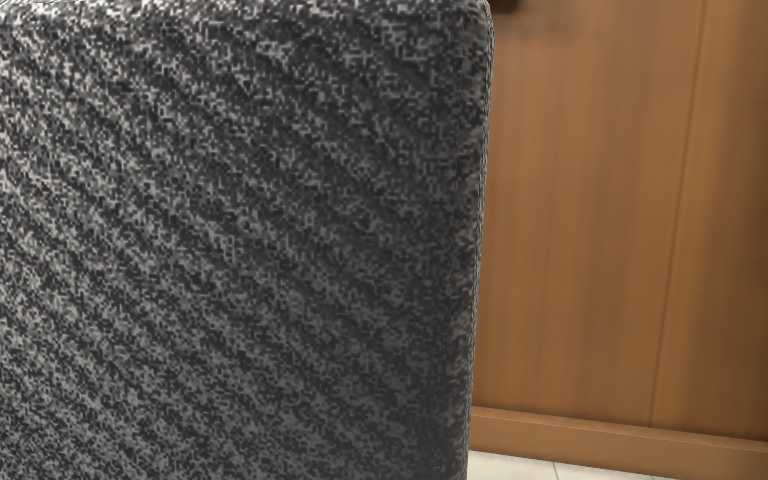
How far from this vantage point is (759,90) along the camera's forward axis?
1.259 metres

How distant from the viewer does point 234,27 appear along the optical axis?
0.288 meters

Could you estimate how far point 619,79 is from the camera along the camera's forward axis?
1.321m

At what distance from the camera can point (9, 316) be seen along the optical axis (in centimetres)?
35.7

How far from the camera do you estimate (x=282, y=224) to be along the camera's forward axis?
0.302m

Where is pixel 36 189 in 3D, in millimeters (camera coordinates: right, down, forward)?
(-261, -38, 335)

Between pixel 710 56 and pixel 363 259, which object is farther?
pixel 710 56

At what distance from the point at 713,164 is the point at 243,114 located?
1470 millimetres

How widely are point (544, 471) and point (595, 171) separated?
3.140 feet

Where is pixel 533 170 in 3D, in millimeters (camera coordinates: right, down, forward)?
(469, -218, 1403)

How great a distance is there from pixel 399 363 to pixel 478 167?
0.140m

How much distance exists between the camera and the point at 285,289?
309 millimetres

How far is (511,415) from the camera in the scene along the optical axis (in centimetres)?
150.0

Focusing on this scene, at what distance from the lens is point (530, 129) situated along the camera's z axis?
1387 mm

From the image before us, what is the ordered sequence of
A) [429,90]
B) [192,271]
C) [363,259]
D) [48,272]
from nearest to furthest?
[429,90] → [363,259] → [192,271] → [48,272]

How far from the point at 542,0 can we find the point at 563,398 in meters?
1.258

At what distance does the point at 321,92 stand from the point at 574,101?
1.275 m

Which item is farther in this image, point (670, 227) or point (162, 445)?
point (670, 227)

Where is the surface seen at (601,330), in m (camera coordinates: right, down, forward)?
(0.699, 0.291, 1.435)

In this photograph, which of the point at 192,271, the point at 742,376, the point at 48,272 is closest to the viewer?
the point at 192,271

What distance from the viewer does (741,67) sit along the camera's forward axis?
1.259 metres

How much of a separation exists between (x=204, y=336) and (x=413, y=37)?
250 millimetres
